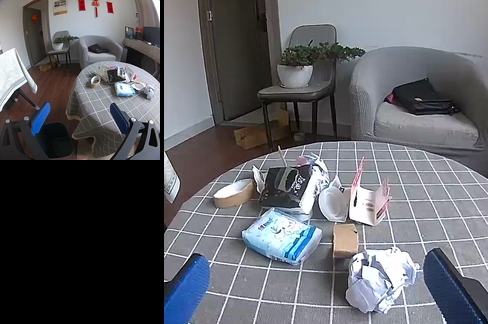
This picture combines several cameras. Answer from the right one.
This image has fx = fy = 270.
Please tell me the depth of pixel column 218, row 323 as seen from the camera. In cm, please. Leave out the unit.
18.6

How far away from the viewer does the blue tissue pack at column 282, row 235 sit in cm? Leave out the unit.
26.7

Give me the depth of the grey checked cloth at column 468, row 230. In cm, please. Leave out the unit.
28.0

Give me the direct distance from the potted plant at column 298, row 70 to the black bag at column 288, row 187. In cm, please. Leave out the unit.
134.7

